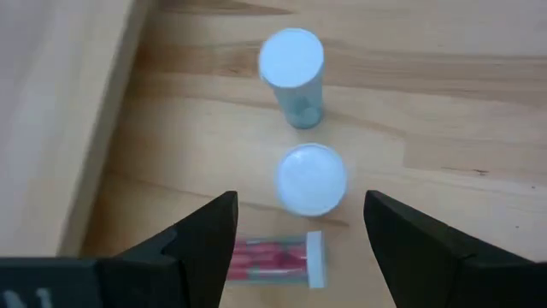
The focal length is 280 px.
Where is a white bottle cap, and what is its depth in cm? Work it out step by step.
Position in the image: (312, 175)
Opposite edges: (311, 144), (311, 216)
Apparent size = 216 − 144 = 72 px
Actual size ≈ 2.6 cm
Distance = focal length × actual size ÷ apparent size = 280 × 2.6 ÷ 72 = 10.1 cm
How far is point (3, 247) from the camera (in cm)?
13.8
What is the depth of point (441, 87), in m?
0.156
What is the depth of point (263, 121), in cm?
17.3
